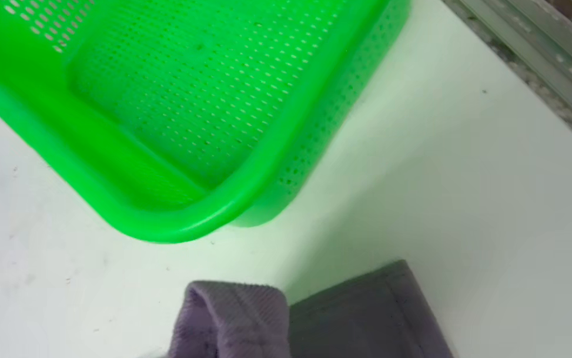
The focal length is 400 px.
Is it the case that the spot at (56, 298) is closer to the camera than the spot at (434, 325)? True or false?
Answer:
false
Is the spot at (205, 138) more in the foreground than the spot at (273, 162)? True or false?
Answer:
false
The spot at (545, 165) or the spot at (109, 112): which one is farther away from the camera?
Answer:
the spot at (109, 112)
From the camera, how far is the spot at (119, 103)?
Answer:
14.6 in
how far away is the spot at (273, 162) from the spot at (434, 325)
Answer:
4.7 in
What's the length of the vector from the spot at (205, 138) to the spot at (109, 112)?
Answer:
4.6 in
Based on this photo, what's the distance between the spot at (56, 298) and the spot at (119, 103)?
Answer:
6.7 in
